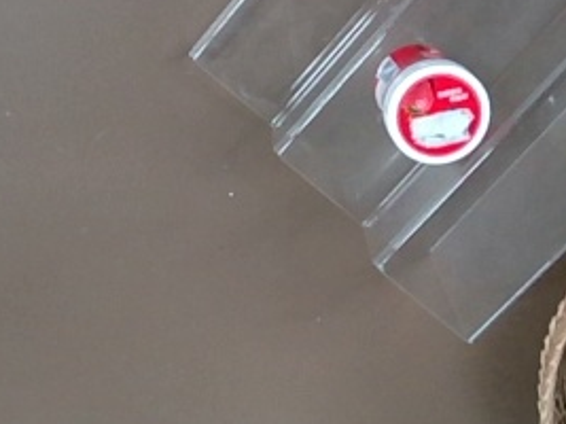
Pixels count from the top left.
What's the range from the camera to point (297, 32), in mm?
572
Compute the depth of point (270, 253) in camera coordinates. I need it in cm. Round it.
63
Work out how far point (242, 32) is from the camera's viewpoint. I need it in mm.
570
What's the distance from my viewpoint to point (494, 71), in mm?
583
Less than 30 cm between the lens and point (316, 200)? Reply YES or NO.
NO
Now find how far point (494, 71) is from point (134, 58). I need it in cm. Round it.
25
